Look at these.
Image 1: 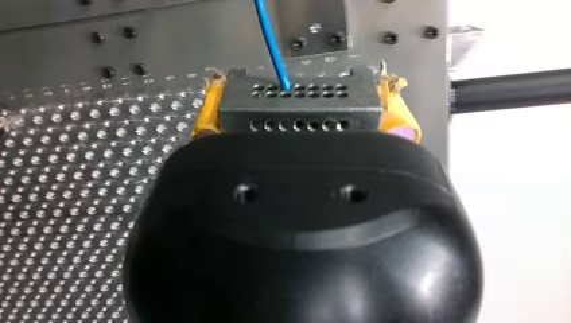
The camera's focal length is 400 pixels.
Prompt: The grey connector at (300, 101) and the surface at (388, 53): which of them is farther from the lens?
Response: the surface at (388, 53)

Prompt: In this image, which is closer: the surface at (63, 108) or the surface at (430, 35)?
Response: the surface at (430, 35)

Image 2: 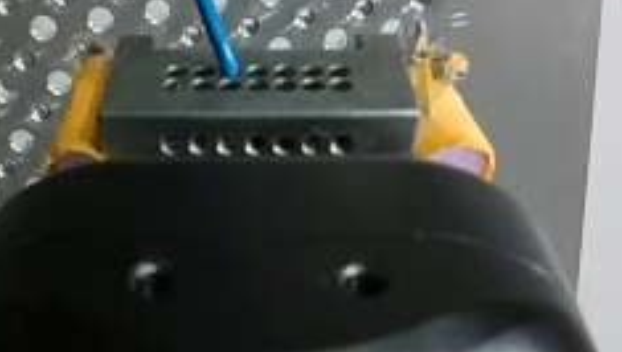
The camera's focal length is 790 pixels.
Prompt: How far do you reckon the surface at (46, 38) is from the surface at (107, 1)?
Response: 2.5 centimetres

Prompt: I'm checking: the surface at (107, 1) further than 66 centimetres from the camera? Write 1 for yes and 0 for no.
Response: 0

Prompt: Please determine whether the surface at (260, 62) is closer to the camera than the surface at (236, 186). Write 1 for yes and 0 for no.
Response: 0

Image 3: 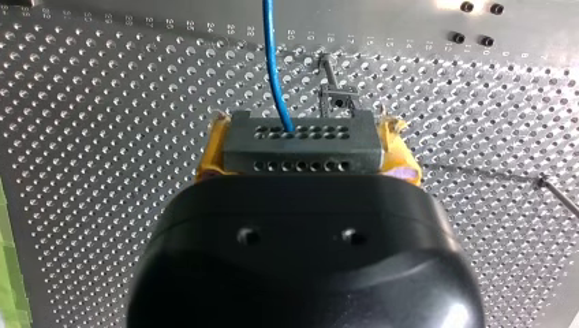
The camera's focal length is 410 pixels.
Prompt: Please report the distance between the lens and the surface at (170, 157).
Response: 47.7 centimetres

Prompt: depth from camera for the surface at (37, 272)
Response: 56.4 centimetres

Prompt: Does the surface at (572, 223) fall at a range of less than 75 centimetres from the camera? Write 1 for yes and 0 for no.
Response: 1

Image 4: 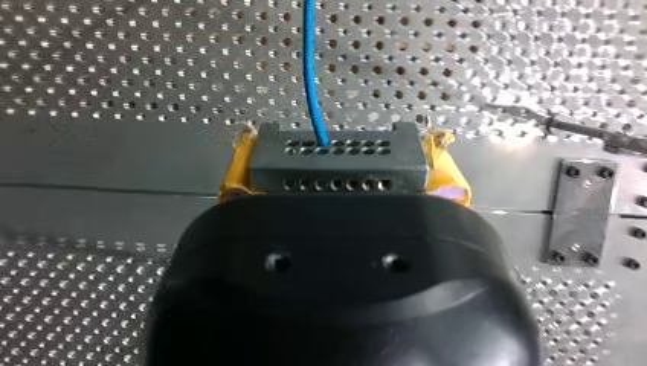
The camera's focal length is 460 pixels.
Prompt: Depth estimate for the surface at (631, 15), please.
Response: 38.0 centimetres

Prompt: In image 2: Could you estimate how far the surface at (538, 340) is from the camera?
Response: 6.9 centimetres

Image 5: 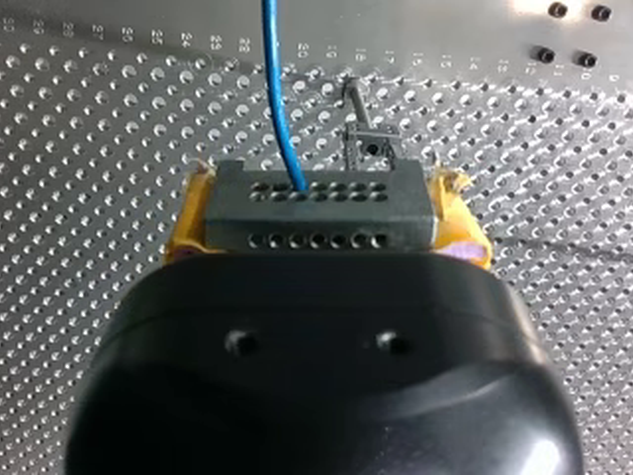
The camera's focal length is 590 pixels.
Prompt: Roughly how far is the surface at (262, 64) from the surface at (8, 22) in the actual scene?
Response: 17.2 centimetres

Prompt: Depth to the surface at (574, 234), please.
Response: 48.7 centimetres

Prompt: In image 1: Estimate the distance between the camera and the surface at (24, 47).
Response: 36.1 centimetres

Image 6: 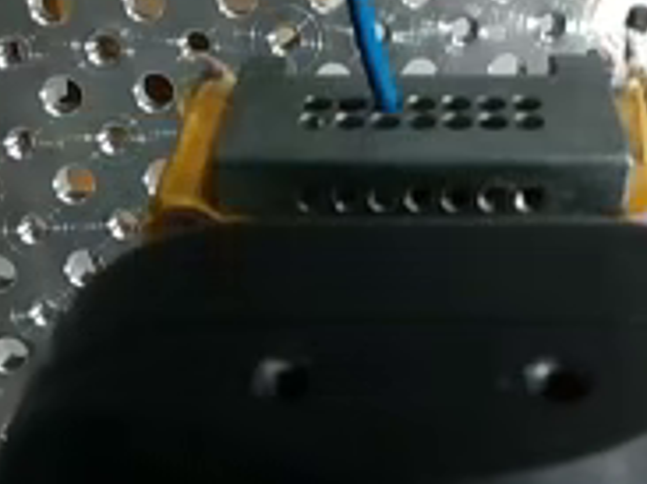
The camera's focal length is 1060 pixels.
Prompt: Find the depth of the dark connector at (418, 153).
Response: 10.6 centimetres

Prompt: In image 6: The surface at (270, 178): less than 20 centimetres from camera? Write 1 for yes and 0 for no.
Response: 1

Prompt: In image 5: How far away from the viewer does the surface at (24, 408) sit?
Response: 56.3 centimetres

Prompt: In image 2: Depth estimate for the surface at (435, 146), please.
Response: 11.4 centimetres

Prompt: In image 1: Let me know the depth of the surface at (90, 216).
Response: 41.4 centimetres

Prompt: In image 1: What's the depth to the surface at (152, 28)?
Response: 34.2 centimetres

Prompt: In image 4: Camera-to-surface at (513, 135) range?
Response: 40.7 centimetres

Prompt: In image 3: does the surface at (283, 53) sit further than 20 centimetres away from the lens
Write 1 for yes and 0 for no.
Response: 1

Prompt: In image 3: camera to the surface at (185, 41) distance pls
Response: 41.3 centimetres

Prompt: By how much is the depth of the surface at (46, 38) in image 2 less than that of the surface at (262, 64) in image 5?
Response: 14.6 centimetres

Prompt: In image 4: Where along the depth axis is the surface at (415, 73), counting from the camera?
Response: 39.7 centimetres

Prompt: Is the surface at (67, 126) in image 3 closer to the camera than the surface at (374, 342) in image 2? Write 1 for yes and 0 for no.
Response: 0

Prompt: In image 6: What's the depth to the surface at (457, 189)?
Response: 10.7 centimetres

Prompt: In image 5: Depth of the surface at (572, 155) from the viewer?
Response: 45.5 centimetres

